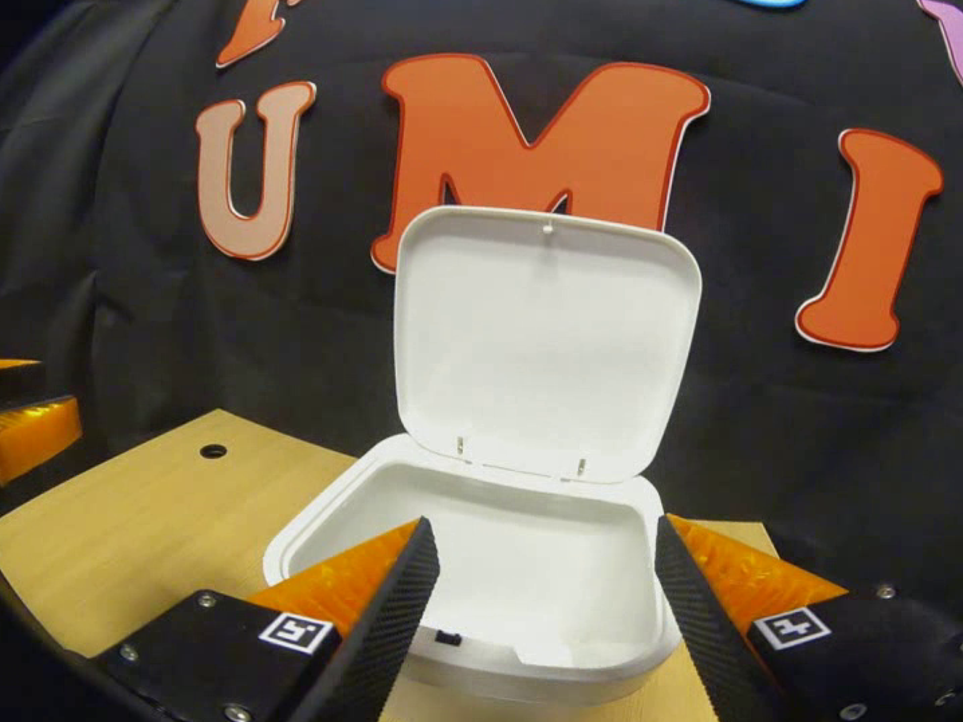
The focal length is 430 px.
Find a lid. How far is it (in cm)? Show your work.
Position in the image: (545, 299)
Opposite edges: (395, 318), (685, 367)
Size in the image = √((685 - 395)² + (367 - 318)²) = 294 px
Physical size ≈ 19.5 cm
Depth = focal length · physical size / size in the image = 430 · 19.5 / 294 = 28.5 cm
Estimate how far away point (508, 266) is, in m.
0.255
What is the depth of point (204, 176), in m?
0.493
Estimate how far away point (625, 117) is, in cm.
36.5
